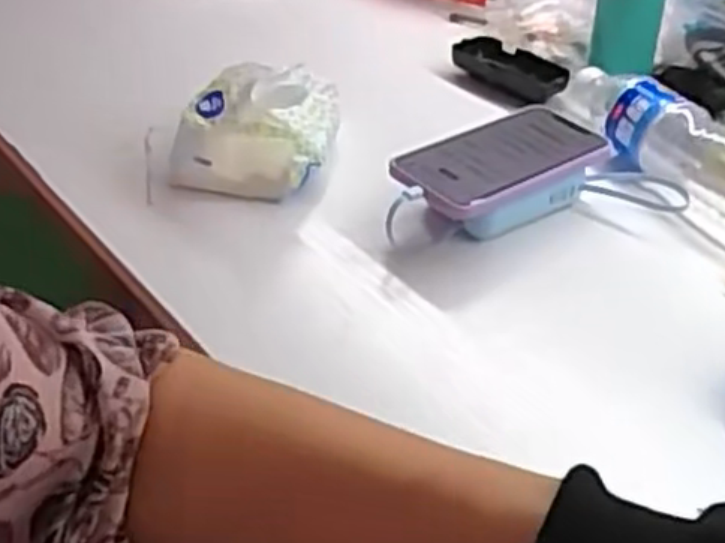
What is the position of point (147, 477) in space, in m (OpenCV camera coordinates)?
(-0.076, 0.072, 0.359)

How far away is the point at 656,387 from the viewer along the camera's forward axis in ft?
1.967

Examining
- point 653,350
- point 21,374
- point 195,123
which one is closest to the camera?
point 21,374

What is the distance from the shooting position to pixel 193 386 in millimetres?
373

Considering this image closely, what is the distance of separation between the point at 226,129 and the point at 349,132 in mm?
126

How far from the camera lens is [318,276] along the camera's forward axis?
0.654m

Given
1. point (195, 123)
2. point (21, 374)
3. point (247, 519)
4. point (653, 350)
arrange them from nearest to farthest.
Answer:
point (21, 374), point (247, 519), point (653, 350), point (195, 123)

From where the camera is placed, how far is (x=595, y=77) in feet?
2.673

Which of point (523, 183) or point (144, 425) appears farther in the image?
point (523, 183)

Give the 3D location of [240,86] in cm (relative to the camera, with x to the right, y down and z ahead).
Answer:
(-8.7, -13.3, 70.7)

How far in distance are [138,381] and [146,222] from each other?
0.357 metres

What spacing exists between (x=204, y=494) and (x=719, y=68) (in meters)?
0.628

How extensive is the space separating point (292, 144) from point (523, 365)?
231 mm

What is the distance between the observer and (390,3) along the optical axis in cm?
105.8

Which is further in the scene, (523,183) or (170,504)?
(523,183)

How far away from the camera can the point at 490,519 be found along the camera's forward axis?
32.1 centimetres

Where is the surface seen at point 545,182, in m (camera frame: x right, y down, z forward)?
(0.130, -0.063, 0.695)

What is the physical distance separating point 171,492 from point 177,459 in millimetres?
11

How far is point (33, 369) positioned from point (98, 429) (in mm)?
34

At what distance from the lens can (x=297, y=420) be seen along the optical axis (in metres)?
0.364

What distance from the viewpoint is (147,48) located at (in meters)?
1.049

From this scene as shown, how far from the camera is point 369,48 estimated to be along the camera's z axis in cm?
95.9
